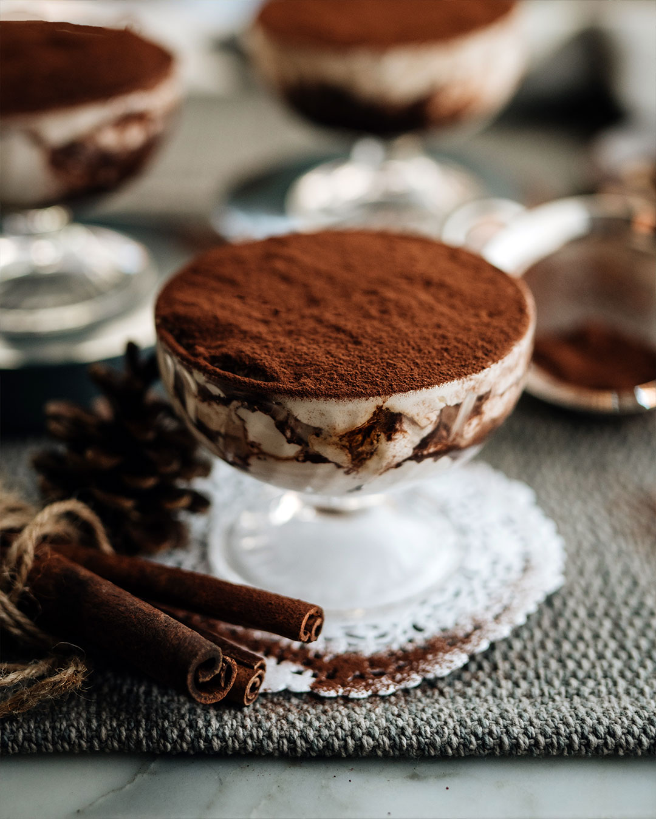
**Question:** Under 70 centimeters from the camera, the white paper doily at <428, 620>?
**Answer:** Yes

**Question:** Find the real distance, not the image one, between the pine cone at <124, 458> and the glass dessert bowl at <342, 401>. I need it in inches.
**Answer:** About 3.5 inches

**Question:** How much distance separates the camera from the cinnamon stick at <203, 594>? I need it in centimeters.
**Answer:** About 34.8 centimeters

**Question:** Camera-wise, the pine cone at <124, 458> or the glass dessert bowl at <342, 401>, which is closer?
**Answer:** The glass dessert bowl

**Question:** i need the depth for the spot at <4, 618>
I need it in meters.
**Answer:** About 0.342 meters

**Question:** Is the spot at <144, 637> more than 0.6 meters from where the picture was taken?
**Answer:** No

